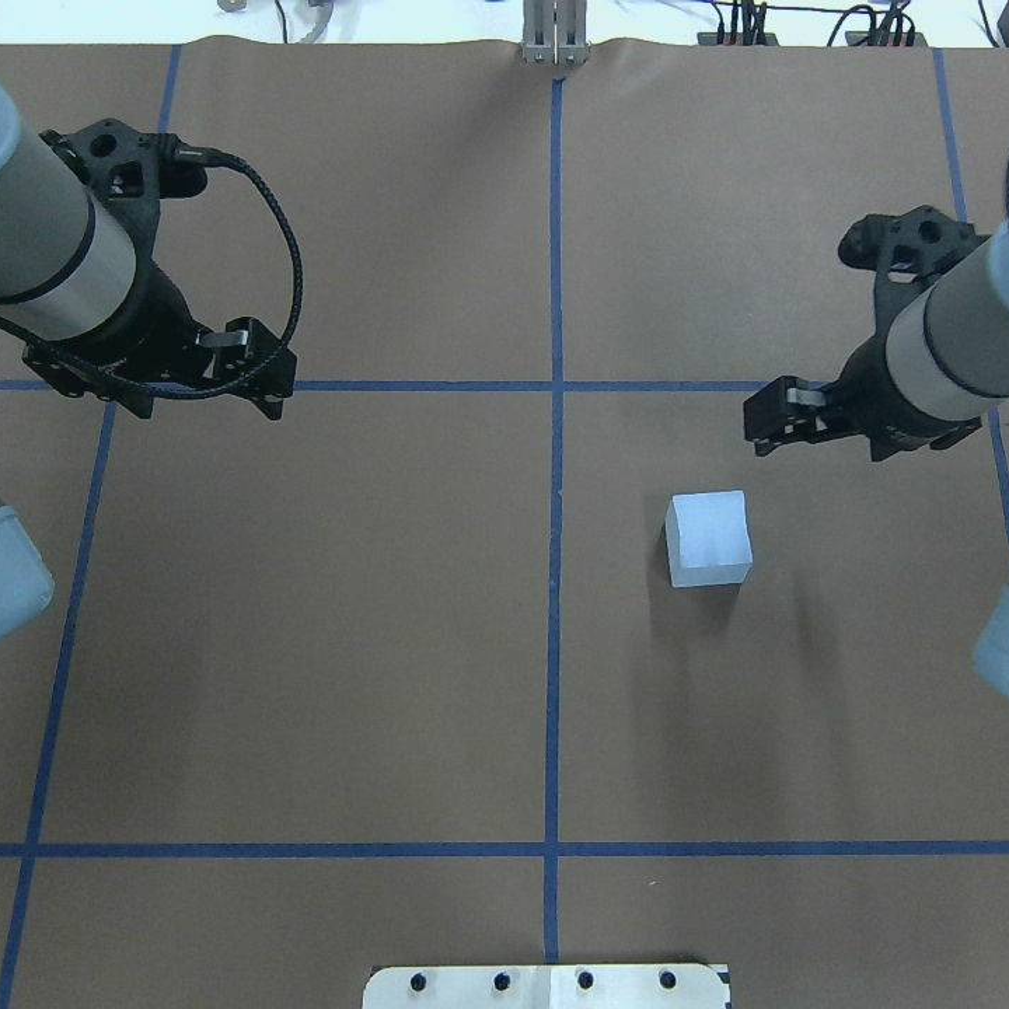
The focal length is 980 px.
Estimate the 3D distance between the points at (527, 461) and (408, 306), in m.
0.198
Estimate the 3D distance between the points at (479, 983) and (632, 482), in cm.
41.5
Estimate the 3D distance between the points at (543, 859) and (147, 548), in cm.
42.2
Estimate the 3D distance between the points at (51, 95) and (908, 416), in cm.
93.7
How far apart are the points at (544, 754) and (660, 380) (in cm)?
35.1
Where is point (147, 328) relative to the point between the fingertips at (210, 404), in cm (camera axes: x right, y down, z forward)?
2.3, -2.5, -15.0
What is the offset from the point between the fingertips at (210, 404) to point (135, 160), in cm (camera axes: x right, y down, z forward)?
1.2, -11.8, -14.0
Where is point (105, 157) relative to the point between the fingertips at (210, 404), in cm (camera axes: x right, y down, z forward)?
-0.4, -11.9, -14.0
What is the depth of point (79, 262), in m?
0.458
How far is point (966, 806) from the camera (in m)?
0.772
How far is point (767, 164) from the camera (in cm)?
99.0
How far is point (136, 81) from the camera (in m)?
1.021
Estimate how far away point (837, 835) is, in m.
0.762
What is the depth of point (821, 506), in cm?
85.9
